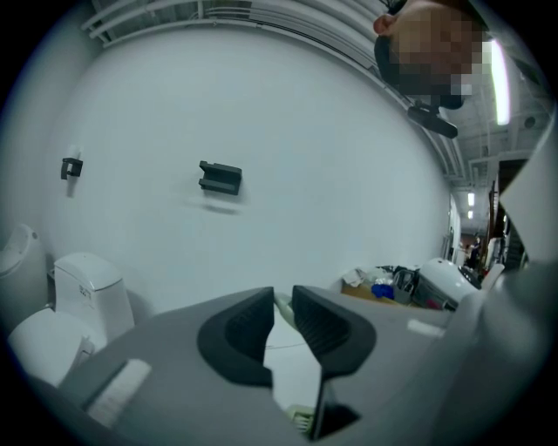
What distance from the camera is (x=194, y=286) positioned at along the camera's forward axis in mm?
557

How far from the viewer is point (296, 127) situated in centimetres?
62.8

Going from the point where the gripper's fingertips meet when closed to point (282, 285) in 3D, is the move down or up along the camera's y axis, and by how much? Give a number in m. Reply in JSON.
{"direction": "down", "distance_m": 0.290}

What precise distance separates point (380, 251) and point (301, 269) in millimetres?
675

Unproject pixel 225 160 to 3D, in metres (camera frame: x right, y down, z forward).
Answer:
(-0.269, -0.295, 0.556)

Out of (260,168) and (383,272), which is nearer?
(260,168)

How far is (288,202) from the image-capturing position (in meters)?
0.649

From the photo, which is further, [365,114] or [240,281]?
[365,114]

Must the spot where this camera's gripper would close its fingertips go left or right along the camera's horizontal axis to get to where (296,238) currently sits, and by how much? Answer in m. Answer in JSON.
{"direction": "right", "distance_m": 0.068}

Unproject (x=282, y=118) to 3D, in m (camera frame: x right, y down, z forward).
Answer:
(0.003, -0.571, 0.606)

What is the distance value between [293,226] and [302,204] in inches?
4.81

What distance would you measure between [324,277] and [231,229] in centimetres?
60.3

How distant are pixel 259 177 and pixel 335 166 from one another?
44.6cm

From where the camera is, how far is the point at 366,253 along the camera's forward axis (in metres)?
0.820

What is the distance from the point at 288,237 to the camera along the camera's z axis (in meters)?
0.663

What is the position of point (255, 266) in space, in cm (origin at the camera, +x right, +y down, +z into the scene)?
(-13.7, 22.2, 63.0)

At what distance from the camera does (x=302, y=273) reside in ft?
2.302

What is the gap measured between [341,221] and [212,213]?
0.699 metres

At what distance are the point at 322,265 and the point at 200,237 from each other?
66.5 centimetres

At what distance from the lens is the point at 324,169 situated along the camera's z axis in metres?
0.687

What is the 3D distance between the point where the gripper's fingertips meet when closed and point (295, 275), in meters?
0.633

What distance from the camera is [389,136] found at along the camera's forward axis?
0.848 meters

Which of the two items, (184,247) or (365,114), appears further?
(365,114)

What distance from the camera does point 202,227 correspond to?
554 millimetres

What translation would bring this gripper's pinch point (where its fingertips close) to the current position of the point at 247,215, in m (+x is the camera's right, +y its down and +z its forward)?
(-0.174, -0.088, 0.495)
